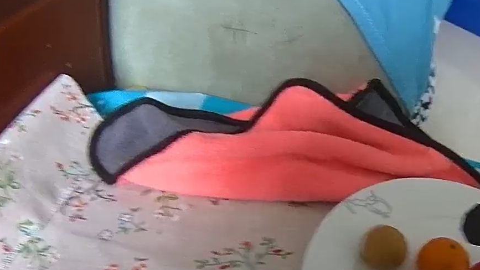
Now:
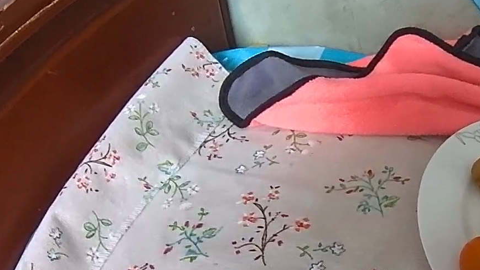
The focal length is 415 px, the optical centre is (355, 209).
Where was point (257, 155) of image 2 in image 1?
[124, 218]
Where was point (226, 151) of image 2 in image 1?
[91, 212]
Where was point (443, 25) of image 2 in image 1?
[336, 77]
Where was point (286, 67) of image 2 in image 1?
[161, 117]
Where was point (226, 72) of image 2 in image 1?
[99, 118]
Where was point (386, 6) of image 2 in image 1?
[276, 52]
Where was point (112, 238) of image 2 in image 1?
out of view
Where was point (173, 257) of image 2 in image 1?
out of view
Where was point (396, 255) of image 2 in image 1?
out of view
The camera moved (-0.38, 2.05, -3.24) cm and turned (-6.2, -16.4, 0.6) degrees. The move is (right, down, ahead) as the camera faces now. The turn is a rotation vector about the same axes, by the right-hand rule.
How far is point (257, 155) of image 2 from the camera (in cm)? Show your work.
Match in image 1: (124, 218)
Lens distortion: too large to triangulate
Estimated depth ≈ 31.1 cm
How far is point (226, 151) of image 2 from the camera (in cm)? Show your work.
Match in image 1: (91, 212)
Lens distortion: too large to triangulate
Estimated depth ≈ 31.6 cm
